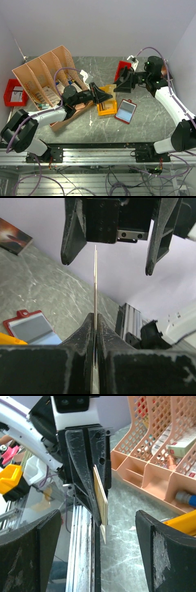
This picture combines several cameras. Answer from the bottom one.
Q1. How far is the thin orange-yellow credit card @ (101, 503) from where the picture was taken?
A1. 17.4 centimetres.

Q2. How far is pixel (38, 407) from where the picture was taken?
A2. 25.9 centimetres.

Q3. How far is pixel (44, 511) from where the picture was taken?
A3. 81.4 centimetres.

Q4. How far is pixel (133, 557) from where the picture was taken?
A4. 41.7 centimetres.

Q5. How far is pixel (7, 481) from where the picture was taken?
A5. 85.2 centimetres.

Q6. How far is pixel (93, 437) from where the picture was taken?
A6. 20.0 centimetres.

